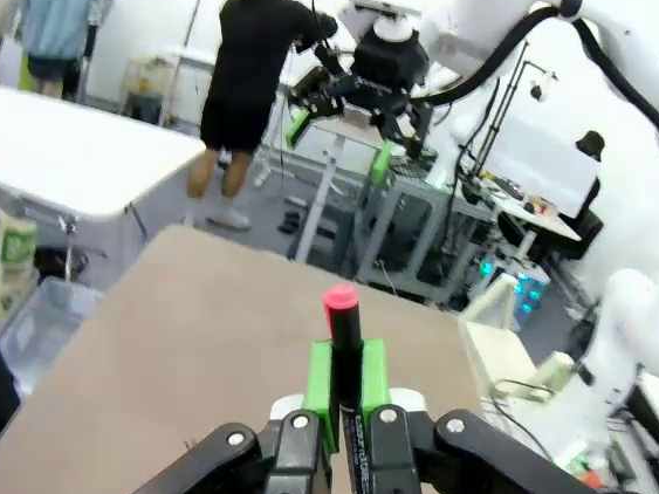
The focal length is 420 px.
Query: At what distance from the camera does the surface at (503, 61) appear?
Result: 0.439 m
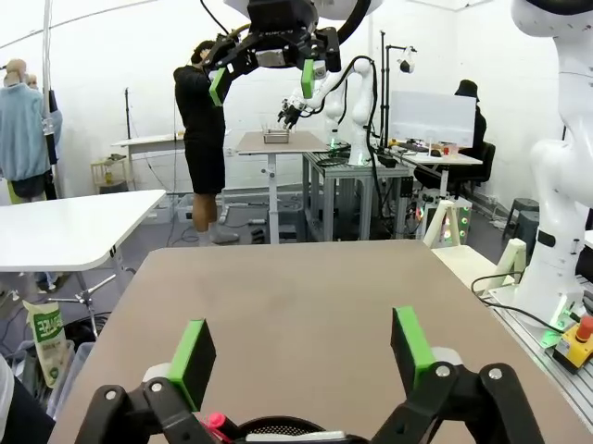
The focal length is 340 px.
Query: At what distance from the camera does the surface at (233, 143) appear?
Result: 3.695 m
